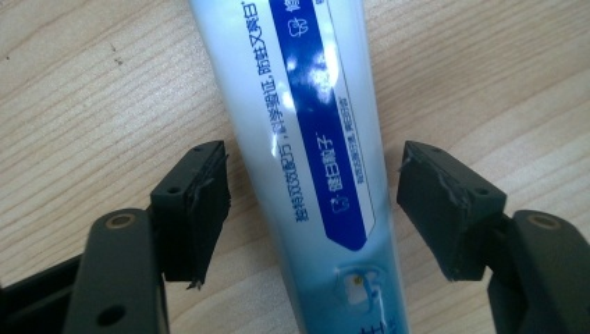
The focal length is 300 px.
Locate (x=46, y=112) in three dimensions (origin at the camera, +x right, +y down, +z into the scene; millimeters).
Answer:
(-85, -19, 103)

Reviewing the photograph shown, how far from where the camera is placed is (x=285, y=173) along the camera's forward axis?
81 mm

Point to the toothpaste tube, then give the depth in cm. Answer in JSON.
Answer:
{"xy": [306, 139], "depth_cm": 7.9}

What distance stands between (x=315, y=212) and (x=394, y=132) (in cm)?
4.5

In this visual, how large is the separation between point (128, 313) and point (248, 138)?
4.9 centimetres

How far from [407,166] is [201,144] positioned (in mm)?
64

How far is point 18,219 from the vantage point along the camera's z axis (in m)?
0.113

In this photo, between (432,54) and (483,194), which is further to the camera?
(432,54)

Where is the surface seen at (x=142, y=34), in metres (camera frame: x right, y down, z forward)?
(-0.049, -0.043, 0.097)

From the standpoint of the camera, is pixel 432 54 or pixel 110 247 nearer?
pixel 110 247

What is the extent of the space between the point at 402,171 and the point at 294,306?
54 millimetres

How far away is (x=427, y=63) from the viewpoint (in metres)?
0.101

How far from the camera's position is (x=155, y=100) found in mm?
103

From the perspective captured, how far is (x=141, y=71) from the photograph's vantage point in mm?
100

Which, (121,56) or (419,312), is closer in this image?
(121,56)

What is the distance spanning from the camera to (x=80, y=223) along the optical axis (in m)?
0.114

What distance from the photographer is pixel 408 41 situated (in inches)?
3.89

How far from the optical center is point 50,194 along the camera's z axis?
0.362 feet
